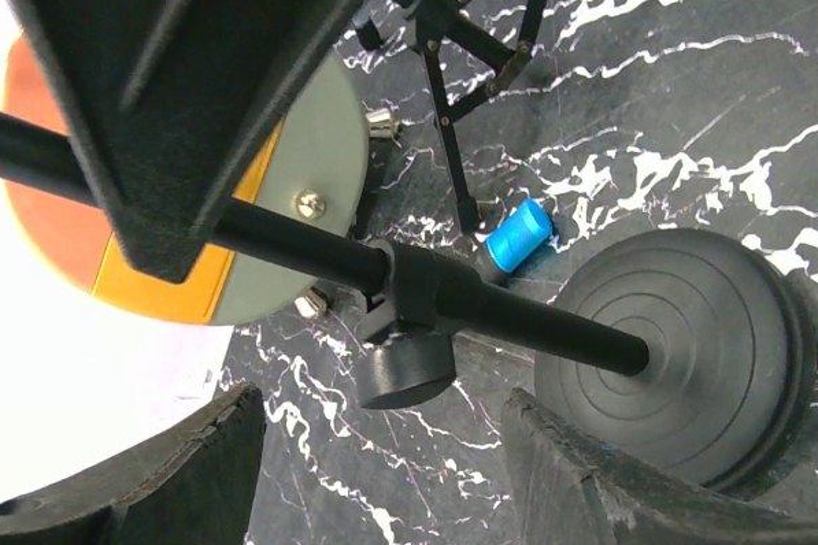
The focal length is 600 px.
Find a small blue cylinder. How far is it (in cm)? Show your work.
Position in the image: (515, 238)
Endpoints: (493, 262), (545, 210)
Size in the image = √((545 − 493)² + (262 − 210)²) = 74 px
True size ≈ 3.7 cm
Depth = focal length × true size ÷ size in the image = 600 × 3.7 ÷ 74 = 30.0 cm
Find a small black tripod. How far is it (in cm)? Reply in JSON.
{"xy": [447, 19], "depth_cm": 30.8}
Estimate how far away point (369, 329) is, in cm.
15.4
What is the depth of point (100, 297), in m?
0.39
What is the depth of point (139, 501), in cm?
7.6
